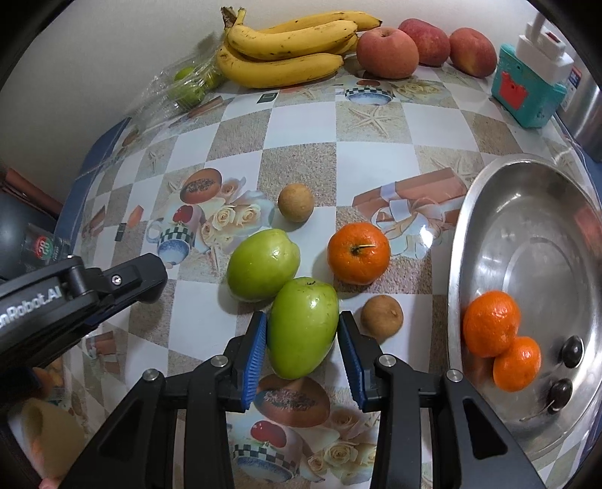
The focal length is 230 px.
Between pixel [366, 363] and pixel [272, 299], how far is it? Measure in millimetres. 90 mm
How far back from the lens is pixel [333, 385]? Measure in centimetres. 13.1 cm
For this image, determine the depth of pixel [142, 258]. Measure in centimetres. 11.2 cm
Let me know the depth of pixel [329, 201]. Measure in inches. 6.5 in
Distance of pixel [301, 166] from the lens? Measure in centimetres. 17.9 cm
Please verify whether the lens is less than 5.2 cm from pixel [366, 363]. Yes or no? No
